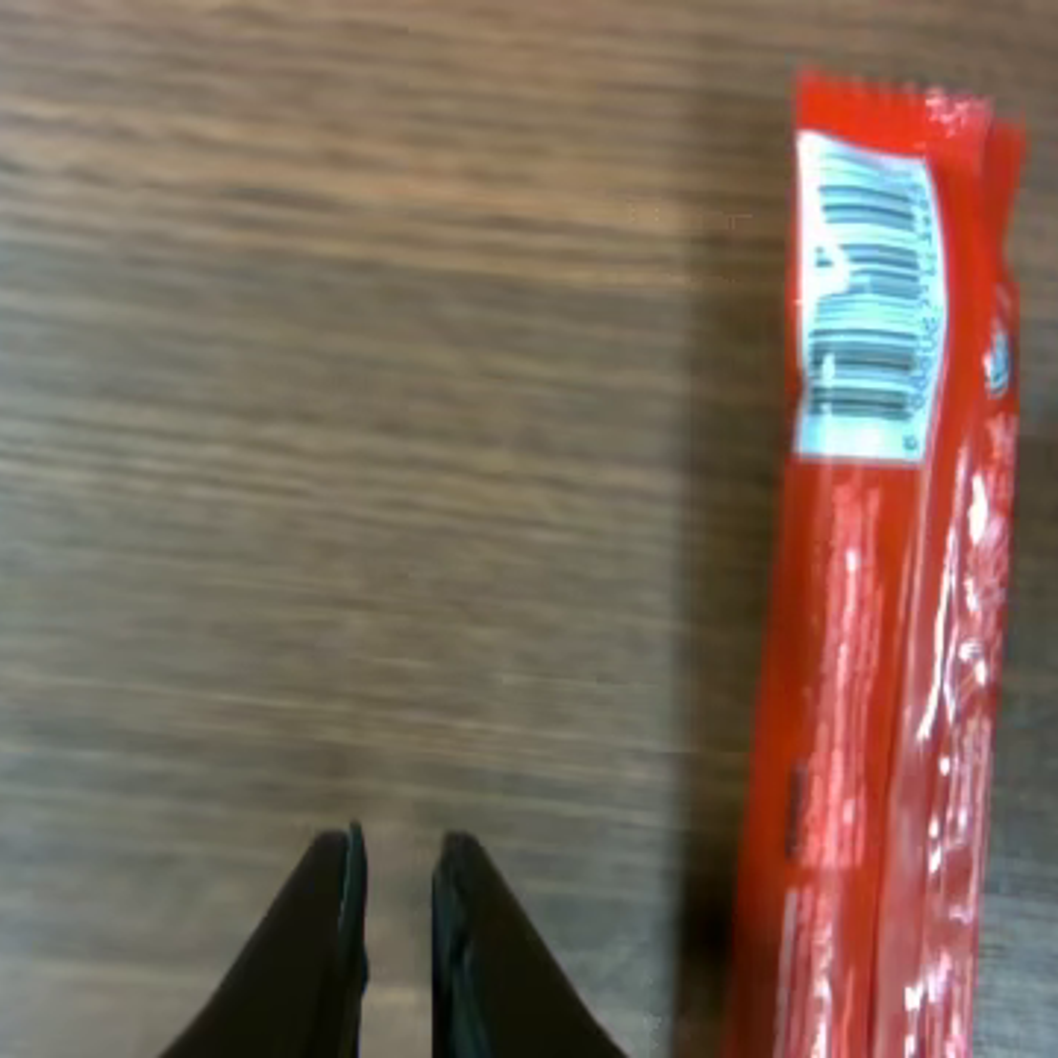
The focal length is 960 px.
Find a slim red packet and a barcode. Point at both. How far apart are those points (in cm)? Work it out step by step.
Slim red packet: pixel (883, 659), depth ≈ 9.6 cm
Barcode: pixel (868, 248), depth ≈ 9.5 cm
Gap in the image plane ≈ 4.1 cm
Depth gap = 9.6 − 9.5 = 0.1 cm
Straight-line distance = √(gap in the image plane² + depth gap²) = √(4.1² + 0.1²) = 4.1 cm
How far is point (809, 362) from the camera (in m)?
0.096
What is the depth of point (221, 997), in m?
0.062
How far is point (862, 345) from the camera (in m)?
0.095
